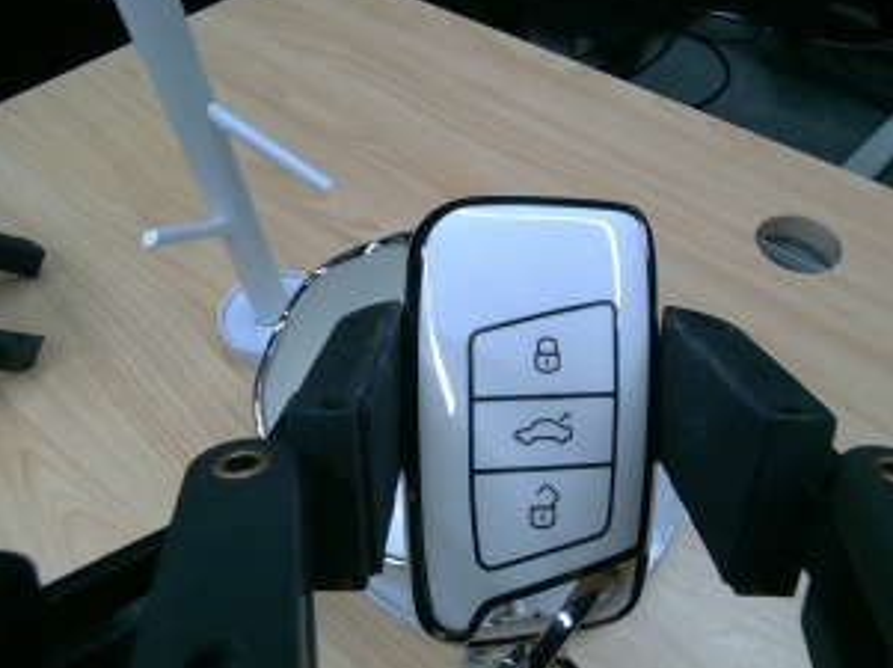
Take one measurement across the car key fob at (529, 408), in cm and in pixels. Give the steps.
Real span ≈ 6.2 cm
Endpoints: (529, 200), (529, 598)
Span in pixels = 598 − 200 = 398 px
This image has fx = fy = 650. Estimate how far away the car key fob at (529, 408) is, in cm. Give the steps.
Distance = focal length × real span ÷ span in pixels = 650 × 6.2 ÷ 398 = 10.1 cm
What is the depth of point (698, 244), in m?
0.385
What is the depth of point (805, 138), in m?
1.440
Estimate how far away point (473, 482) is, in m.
0.098
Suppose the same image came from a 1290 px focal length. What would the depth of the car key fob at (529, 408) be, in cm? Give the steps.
Distance = focal length × real span ÷ span in pixels = 1290 × 6.2 ÷ 398 = 20.1 cm
